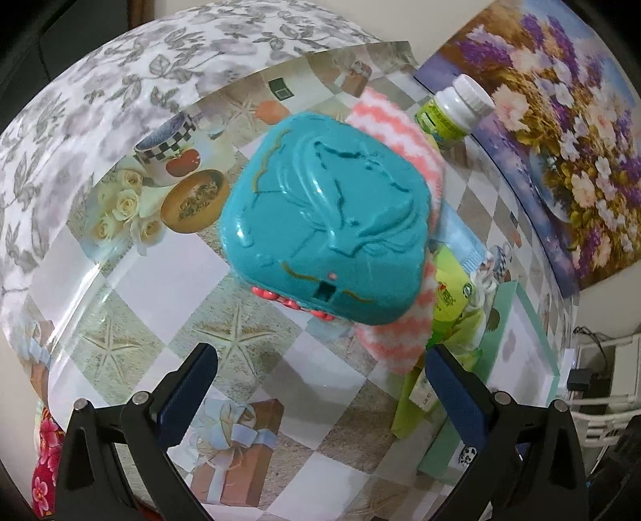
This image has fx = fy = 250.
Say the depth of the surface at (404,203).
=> 9.4 cm
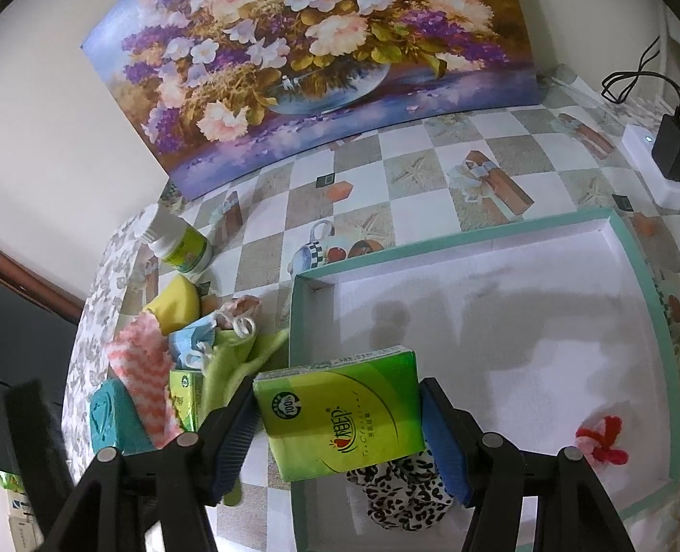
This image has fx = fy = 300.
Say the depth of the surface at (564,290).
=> 18.6 cm
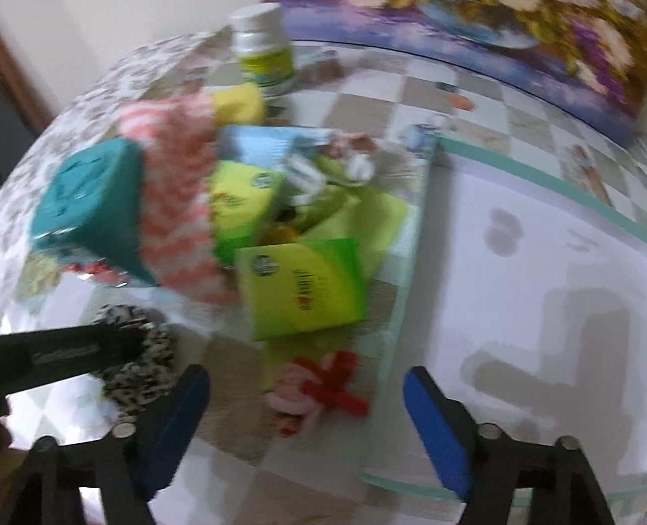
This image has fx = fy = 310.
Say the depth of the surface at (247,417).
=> 16.0 cm
